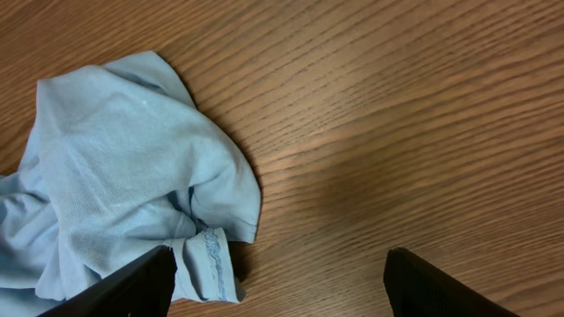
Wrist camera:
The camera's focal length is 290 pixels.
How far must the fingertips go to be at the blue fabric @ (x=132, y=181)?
155 mm
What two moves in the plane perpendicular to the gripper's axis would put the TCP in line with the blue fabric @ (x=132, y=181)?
107 mm to the left / 31 mm down
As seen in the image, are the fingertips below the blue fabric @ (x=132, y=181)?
yes
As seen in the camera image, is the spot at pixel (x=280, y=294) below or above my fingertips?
below
